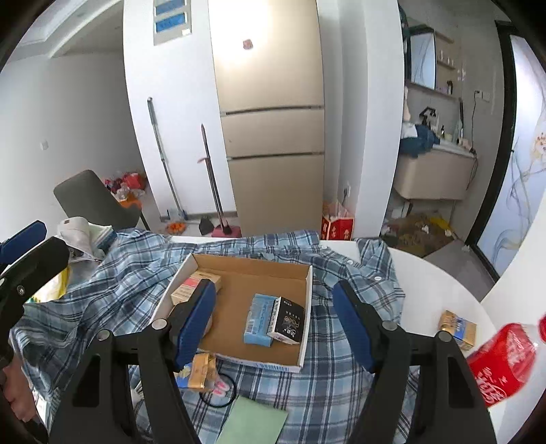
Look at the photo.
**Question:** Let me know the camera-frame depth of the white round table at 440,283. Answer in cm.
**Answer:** 33.3 centimeters

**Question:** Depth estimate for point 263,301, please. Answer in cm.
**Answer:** 32.7 centimeters

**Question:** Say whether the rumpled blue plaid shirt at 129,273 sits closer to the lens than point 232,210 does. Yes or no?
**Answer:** Yes

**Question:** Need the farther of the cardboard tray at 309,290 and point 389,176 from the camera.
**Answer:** Point 389,176

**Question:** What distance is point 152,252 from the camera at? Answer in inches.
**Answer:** 18.2 inches

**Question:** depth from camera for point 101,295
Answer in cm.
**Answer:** 32.8 centimeters

